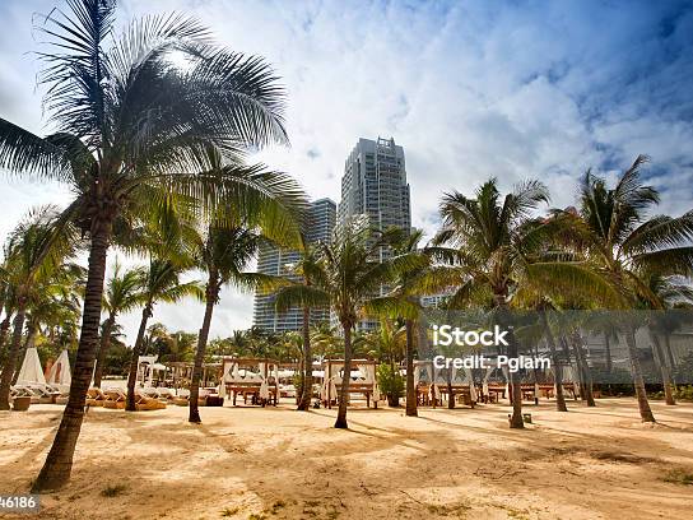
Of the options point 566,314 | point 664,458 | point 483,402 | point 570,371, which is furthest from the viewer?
point 570,371

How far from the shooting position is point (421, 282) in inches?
556

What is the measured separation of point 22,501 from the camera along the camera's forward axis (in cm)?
513

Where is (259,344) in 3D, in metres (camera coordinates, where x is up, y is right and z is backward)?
(-12.03, -12.38, -62.10)

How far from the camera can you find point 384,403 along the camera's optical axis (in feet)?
85.5

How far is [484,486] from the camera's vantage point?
20.5 feet

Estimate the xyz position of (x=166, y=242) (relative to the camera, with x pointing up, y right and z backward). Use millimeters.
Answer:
(364, -3814, -9262)

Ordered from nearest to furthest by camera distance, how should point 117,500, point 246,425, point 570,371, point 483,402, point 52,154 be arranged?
point 117,500, point 52,154, point 246,425, point 483,402, point 570,371

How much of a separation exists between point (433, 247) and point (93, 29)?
1098 cm

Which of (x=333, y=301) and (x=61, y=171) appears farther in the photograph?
(x=333, y=301)

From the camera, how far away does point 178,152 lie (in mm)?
6981

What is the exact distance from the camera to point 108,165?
6.48 meters

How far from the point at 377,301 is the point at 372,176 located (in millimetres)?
27902

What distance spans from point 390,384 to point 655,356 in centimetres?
1918

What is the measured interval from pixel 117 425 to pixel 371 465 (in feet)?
27.2

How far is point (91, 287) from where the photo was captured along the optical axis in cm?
645

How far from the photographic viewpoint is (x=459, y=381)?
26.0 meters

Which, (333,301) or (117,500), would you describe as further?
(333,301)

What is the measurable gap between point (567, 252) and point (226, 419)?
12.5 meters

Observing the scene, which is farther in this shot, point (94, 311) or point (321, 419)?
point (321, 419)

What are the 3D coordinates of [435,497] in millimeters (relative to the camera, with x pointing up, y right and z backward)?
(-3091, 1153, -5680)

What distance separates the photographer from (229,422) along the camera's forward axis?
1380 centimetres

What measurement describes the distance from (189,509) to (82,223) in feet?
14.5
